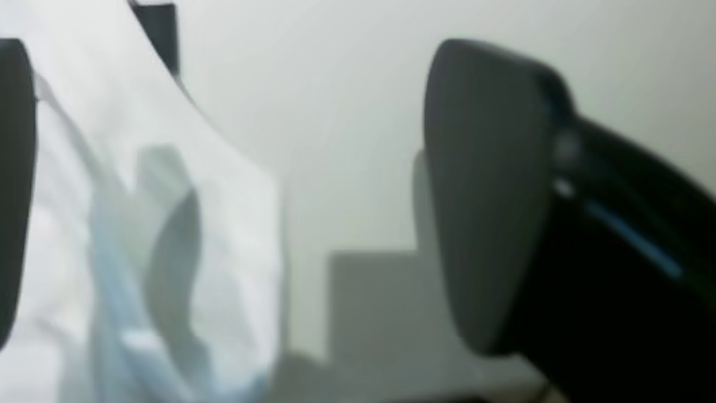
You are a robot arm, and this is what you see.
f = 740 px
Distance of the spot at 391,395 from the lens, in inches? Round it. 9
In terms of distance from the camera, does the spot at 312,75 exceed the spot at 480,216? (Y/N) Y
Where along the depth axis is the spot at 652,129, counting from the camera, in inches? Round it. 9
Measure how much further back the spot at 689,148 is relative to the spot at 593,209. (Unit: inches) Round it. 6
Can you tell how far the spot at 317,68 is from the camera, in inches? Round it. 8
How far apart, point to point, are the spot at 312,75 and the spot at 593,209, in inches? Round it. 5
